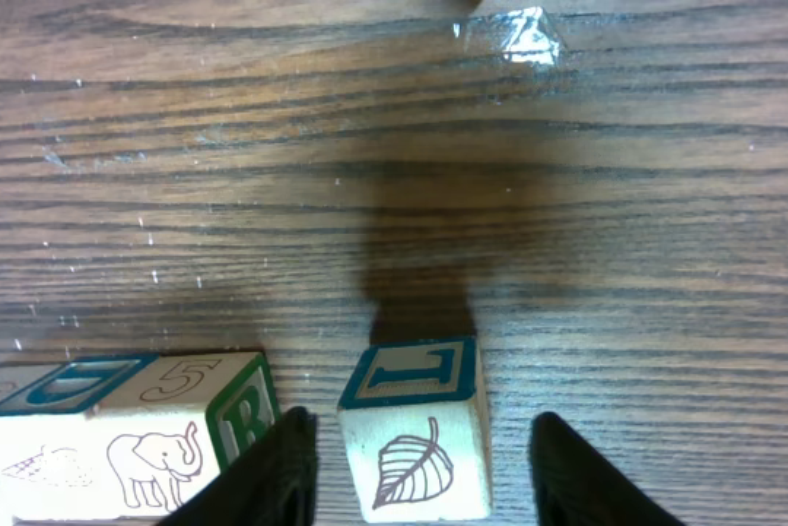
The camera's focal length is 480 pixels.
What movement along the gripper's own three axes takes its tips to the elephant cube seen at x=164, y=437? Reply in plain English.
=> Move the gripper 6.1 centimeters left, 1.0 centimeters down and 0.8 centimeters forward.
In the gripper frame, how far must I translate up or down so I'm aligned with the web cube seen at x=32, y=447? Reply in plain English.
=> You need 1.6 centimeters down.
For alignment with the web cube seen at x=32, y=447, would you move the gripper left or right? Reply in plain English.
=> The answer is left.
